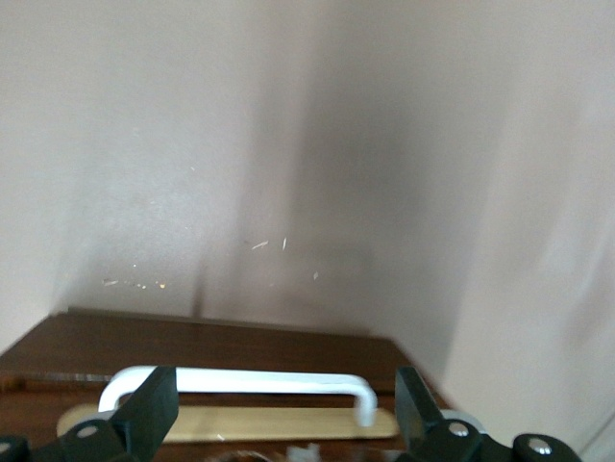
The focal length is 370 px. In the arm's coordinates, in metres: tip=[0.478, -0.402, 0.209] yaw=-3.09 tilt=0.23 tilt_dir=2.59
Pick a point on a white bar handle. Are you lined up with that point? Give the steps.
White bar handle: at (193, 380)
Going straight down, the gripper lands at: (258, 252)
Gap right in the picture ≈ -0.049 m
Gap up in the picture ≈ -0.030 m
Picture right, in the arm's axes = (cos(yaw), sin(yaw)) = (cos(-3.09), sin(-3.09)) = (-0.999, -0.052)
Picture up, in the arm's axes = (-sin(yaw), cos(yaw)) = (0.052, -0.999)
Move = gap right * picture right + gap up * picture up = -0.049 * (-0.999, -0.052) + (-0.030) * (0.052, -0.999) = (0.047, 0.033) m
Target = tip + move = (0.478, -0.402) + (0.047, 0.033) = (0.525, -0.369) m
Length of the move = sqrt(0.047^2 + 0.033^2) = 0.057 m
Lined up (within 0.02 m)? 0.057 >= 0.02, so no
